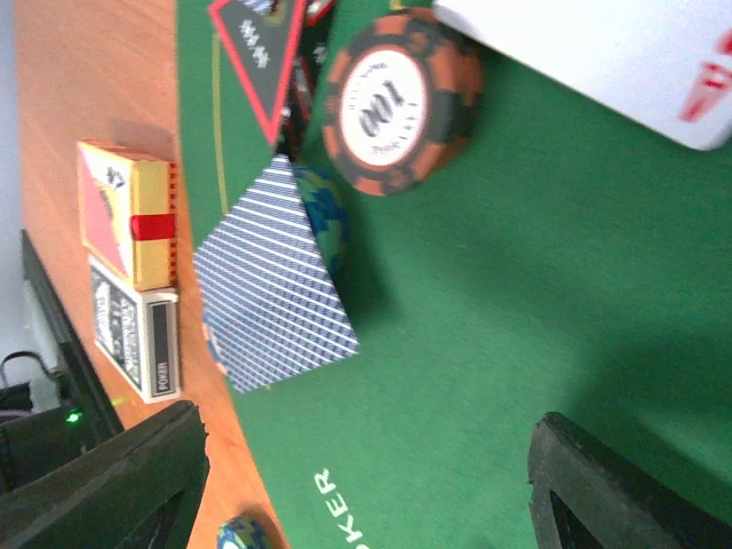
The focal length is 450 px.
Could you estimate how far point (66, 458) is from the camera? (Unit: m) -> Around 0.388 meters.
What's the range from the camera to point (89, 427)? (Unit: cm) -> Around 39.8 centimeters.
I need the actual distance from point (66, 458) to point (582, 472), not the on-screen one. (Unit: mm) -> Around 452 millimeters.
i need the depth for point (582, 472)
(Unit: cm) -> Around 7.4 centimeters.
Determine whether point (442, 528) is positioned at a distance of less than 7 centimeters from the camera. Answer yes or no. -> No.
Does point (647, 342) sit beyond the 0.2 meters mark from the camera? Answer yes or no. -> No.
